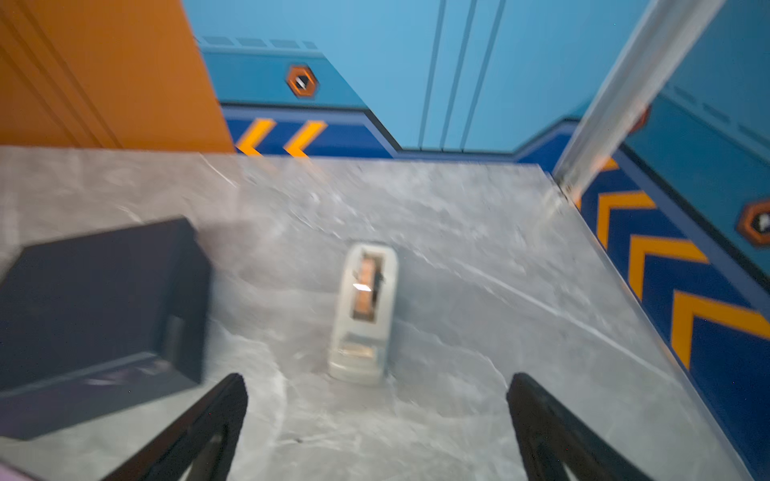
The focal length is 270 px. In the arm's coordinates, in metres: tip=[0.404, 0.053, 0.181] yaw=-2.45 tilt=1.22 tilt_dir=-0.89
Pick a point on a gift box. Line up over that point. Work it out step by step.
Gift box: pixel (96, 300)
Spot straight below the gripper: (368, 450)
Error right in the picture ≈ -0.208 m
Error up in the picture ≈ 0.079 m
Picture right, in the arm's axes = (cos(yaw), sin(yaw)) = (cos(-2.45), sin(-2.45)) = (-0.770, -0.638)
Picture up, in the arm's axes = (-sin(yaw), cos(yaw)) = (0.638, -0.770)
Move = error right × picture right + error up × picture up = -0.208 × (-0.770, -0.638) + 0.079 × (0.638, -0.770) = (0.211, 0.072) m
Goal = tip + move = (0.404, 0.053) + (0.211, 0.072) = (0.615, 0.125) m
Length of the move = √(0.211² + 0.072²) = 0.223 m
Lined up already (within 0.02 m)? 0.223 ≥ 0.02, so no
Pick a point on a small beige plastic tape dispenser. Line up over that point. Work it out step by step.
Small beige plastic tape dispenser: pixel (364, 317)
Spot straight below the gripper: (368, 450)
Error right in the picture ≈ -0.005 m
Error up in the picture ≈ 0.088 m
Picture right, in the arm's axes = (cos(yaw), sin(yaw)) = (cos(-2.45), sin(-2.45)) = (-0.770, -0.638)
Picture up, in the arm's axes = (-sin(yaw), cos(yaw)) = (0.638, -0.770)
Move = error right × picture right + error up × picture up = -0.005 × (-0.770, -0.638) + 0.088 × (0.638, -0.770) = (0.060, -0.065) m
Goal = tip + move = (0.404, 0.053) + (0.060, -0.065) = (0.464, -0.012) m
Length of the move = √(0.060² + (-0.065)²) = 0.088 m
Lined up already (within 0.02 m)? 0.088 ≥ 0.02, so no
